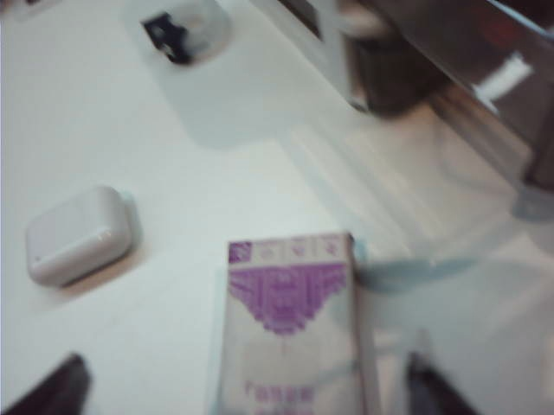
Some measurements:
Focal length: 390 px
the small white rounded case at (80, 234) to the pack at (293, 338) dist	125 millimeters
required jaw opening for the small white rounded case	41 millimeters
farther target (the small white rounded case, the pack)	the small white rounded case
